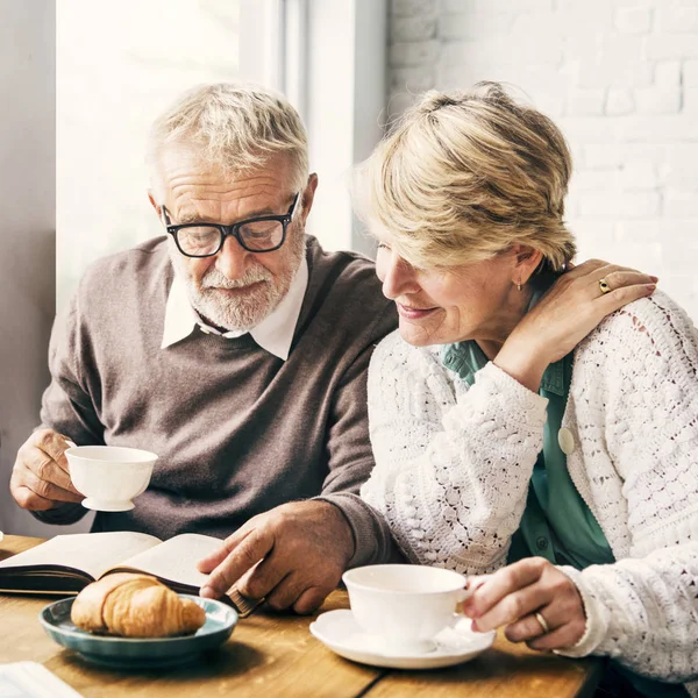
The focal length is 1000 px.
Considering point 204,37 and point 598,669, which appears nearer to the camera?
point 598,669

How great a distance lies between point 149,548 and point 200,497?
0.41 meters

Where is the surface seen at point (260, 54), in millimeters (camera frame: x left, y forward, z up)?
(280, 3139, 928)

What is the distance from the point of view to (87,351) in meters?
2.01

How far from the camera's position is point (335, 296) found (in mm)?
1929

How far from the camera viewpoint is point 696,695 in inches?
51.4

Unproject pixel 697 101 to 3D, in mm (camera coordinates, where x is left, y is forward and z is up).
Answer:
(-1044, 2988, 741)

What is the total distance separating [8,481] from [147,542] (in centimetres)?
71

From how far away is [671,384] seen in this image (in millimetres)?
1360

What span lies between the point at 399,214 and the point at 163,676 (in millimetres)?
760

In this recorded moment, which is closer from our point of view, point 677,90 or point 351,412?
point 351,412

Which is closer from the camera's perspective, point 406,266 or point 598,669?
point 598,669

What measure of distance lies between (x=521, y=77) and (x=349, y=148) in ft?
1.95

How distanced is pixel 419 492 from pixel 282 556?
10.8 inches

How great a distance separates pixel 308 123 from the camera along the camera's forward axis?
3266 mm

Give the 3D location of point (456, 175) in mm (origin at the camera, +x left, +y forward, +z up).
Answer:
(-158, 1462, 255)

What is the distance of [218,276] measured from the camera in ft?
5.87

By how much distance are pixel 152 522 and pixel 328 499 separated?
22.9 inches

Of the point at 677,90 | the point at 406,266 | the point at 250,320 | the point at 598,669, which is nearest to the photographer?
the point at 598,669

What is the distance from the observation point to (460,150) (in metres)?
1.47

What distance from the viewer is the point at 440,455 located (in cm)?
146

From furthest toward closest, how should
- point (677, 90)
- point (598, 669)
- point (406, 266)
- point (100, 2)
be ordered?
point (677, 90) > point (100, 2) > point (406, 266) > point (598, 669)

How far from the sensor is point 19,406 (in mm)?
2137
